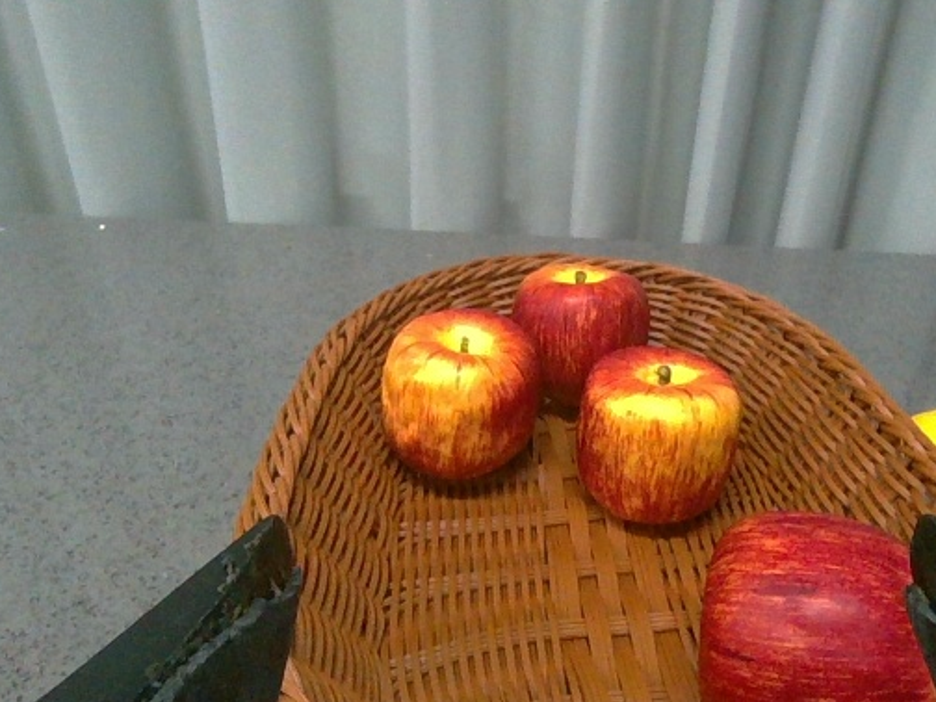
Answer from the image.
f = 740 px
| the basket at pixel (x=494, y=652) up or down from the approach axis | Down. |
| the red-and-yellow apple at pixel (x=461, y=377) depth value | 29 cm. |
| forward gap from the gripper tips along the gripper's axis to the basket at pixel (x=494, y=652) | 9 cm. |
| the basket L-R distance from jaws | Left: 2 cm. |
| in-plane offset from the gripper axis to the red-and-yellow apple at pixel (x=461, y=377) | Left: 3 cm, then down: 8 cm. |
